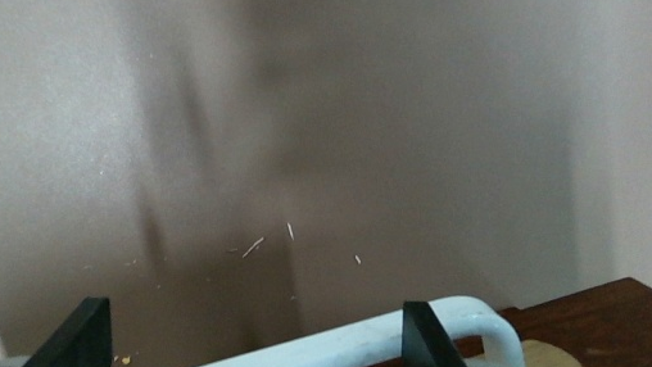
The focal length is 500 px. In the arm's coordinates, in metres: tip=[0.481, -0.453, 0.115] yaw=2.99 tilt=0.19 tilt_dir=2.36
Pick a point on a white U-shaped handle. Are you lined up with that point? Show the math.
White U-shaped handle: at (297, 362)
Spot straight below the gripper: (235, 188)
Error right in the picture ≈ 0.012 m
Error up in the picture ≈ -0.009 m
Picture right, in the arm's axes = (cos(yaw), sin(yaw)) = (cos(2.99), sin(2.99)) = (-0.989, 0.151)
Picture up, in the arm's axes = (-sin(yaw), cos(yaw)) = (-0.151, -0.989)
Move = error right × picture right + error up × picture up = 0.012 × (-0.989, 0.151) + (-0.009) × (-0.151, -0.989) = (-0.011, 0.011) m
New position = tip + move = (0.481, -0.453) + (-0.011, 0.011) = (0.470, -0.442) m
Length of the move = √((-0.011)² + 0.011²) = 0.016 m
Lined up (within 0.02 m)? 0.016 < 0.02, so yes
